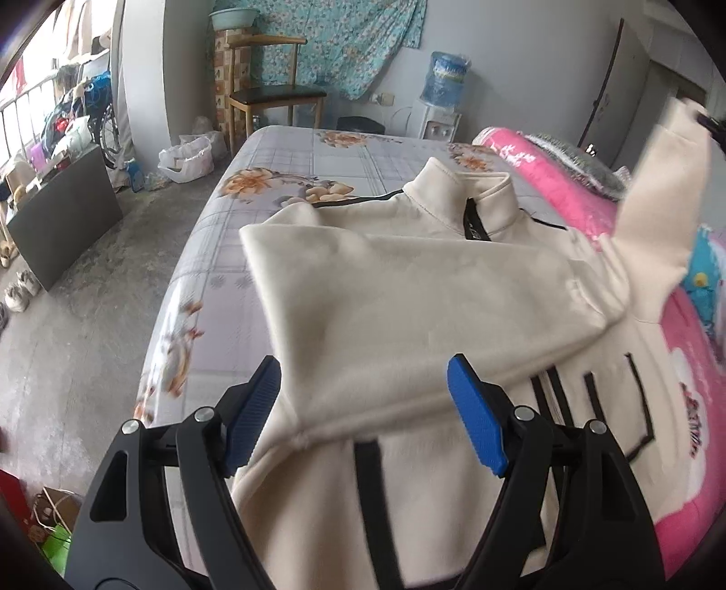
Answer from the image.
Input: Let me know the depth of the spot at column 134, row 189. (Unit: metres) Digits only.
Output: 1.059
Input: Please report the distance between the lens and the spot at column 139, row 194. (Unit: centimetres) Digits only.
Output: 105.4
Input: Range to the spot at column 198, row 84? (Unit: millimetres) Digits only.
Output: 1090
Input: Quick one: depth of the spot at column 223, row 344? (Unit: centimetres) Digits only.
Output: 19.0
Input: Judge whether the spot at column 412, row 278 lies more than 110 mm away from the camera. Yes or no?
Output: Yes
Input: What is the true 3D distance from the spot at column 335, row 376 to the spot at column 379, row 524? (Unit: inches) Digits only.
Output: 4.0
